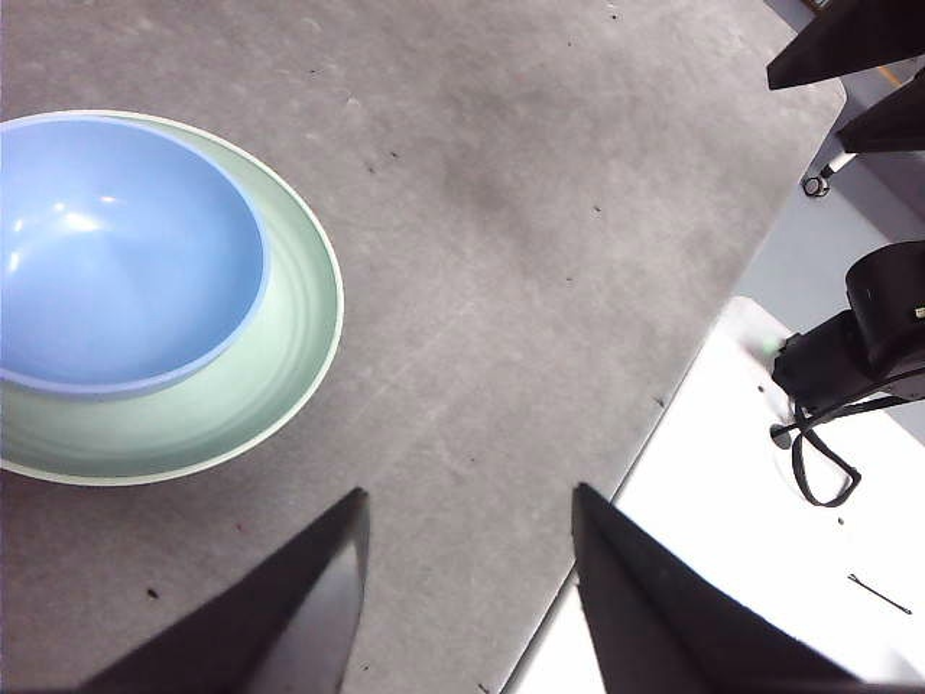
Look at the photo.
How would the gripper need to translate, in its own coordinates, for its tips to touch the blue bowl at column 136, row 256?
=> Move the gripper 165 mm to the left, 0 mm up and 212 mm forward.
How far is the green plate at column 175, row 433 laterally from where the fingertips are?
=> Estimate: 135 mm to the left.
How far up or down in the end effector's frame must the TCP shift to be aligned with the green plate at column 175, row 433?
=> In the tool frame, the vertical correction needed to align with the green plate at column 175, row 433 is 68 mm down.
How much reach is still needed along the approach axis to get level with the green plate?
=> Approximately 159 mm.
